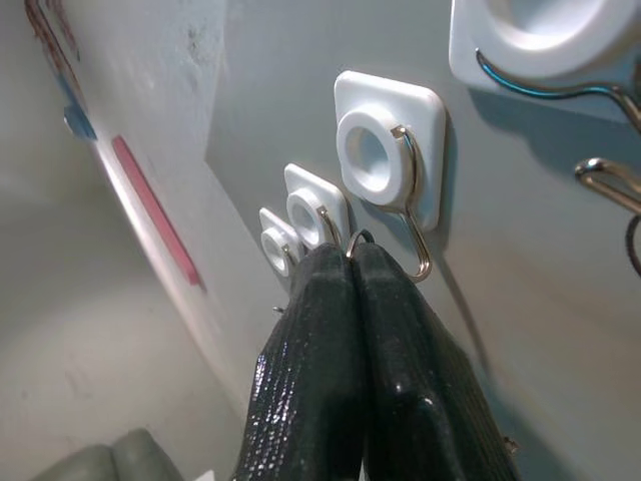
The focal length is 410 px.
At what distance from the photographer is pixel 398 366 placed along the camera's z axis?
0.060m

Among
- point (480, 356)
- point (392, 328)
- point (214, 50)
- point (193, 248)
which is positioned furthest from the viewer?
point (193, 248)

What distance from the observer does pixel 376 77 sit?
0.349ft

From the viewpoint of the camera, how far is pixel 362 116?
0.356 ft

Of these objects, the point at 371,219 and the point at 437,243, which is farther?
the point at 371,219

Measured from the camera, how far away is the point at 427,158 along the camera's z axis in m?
0.099

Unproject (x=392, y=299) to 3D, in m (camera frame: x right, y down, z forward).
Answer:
(0.013, 0.011, 0.071)

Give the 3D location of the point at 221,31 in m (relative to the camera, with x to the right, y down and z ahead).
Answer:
(-0.040, -0.086, 0.173)

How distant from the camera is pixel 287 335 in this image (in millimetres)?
65

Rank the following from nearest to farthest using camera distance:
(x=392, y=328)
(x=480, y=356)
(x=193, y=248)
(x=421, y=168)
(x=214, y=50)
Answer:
(x=392, y=328) → (x=421, y=168) → (x=480, y=356) → (x=214, y=50) → (x=193, y=248)

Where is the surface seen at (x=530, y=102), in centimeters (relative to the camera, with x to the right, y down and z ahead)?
(3.9, -2.4, 7.4)

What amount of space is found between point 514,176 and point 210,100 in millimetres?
179

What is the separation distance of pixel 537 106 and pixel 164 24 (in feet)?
0.721

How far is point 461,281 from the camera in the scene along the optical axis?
0.382 feet

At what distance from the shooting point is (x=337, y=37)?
11.3cm

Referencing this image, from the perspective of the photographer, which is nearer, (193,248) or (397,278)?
(397,278)

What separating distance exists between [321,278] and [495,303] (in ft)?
0.195

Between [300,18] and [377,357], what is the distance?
10.2cm

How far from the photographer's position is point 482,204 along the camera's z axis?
3.80 inches

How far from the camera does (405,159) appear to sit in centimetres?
10.1

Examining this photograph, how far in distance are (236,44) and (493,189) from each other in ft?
0.406

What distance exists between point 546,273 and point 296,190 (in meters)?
0.107

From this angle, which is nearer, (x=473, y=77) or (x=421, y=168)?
(x=473, y=77)
